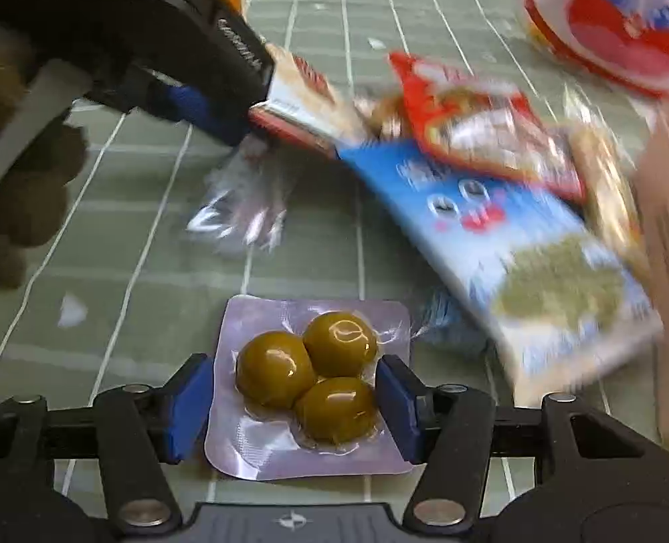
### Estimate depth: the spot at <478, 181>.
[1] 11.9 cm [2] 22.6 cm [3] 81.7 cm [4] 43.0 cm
2

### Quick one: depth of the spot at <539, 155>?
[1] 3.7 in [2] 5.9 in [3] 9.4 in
3

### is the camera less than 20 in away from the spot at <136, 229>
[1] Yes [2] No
1

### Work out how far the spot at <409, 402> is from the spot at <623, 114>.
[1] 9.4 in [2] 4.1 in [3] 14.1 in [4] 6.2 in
3

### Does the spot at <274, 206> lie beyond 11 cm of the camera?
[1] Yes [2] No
1

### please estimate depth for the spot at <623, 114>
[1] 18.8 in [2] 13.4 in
2

